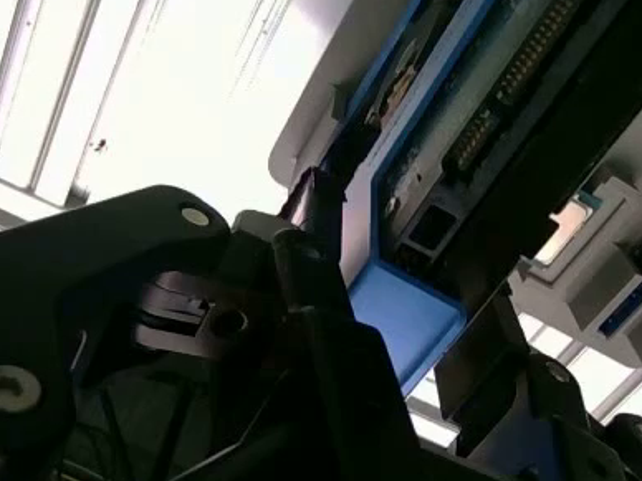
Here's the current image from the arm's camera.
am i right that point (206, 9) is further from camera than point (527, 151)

Yes

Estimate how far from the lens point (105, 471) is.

Roughly 1.515 m

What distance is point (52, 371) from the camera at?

Roughly 0.072 m

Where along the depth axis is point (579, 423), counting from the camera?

Roughly 0.111 m

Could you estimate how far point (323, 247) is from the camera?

Roughly 0.124 m

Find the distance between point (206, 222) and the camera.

Roughly 0.111 m

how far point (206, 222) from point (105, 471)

Roughly 1.582 m

